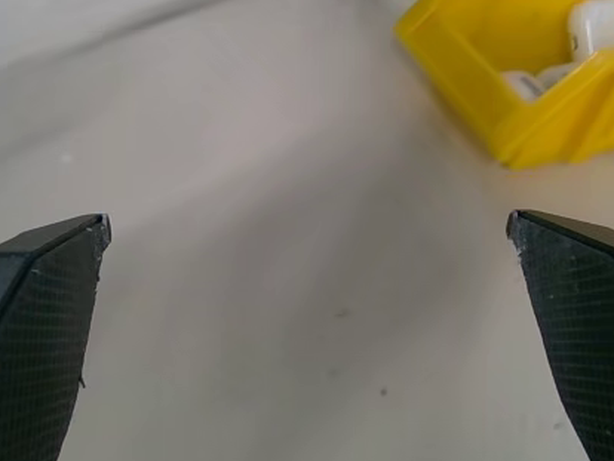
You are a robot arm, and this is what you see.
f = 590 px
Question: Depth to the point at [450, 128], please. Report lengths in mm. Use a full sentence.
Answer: In camera coordinates, the point at [450, 128] has a depth of 318 mm.

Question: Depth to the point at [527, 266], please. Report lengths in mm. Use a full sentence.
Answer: In camera coordinates, the point at [527, 266] has a depth of 103 mm.

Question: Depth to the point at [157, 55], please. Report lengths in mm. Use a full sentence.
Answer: In camera coordinates, the point at [157, 55] has a depth of 344 mm.

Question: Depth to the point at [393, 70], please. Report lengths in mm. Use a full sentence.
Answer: In camera coordinates, the point at [393, 70] has a depth of 348 mm.

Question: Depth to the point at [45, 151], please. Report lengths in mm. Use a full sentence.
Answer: In camera coordinates, the point at [45, 151] has a depth of 283 mm.

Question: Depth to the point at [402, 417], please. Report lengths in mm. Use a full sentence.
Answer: In camera coordinates, the point at [402, 417] has a depth of 208 mm.

